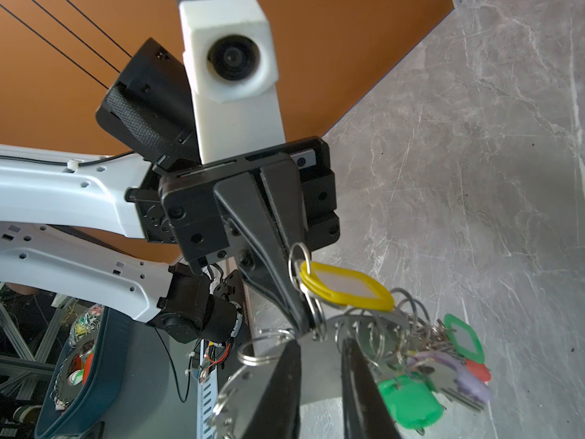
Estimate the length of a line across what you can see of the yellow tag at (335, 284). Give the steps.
Actual span ≈ 3.8 cm
Edges: (300, 277), (393, 298)
Apparent span = √((393 - 300)² + (298 - 277)²) = 95 px
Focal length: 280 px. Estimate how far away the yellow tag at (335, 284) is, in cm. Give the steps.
Distance = focal length × actual span / apparent span = 280 × 3.8 / 95 = 11.2 cm
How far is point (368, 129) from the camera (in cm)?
55.5
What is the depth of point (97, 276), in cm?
33.2
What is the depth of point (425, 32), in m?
0.67
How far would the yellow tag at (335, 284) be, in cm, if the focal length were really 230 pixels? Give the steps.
Distance = focal length × actual span / apparent span = 230 × 3.8 / 95 = 9.2 cm
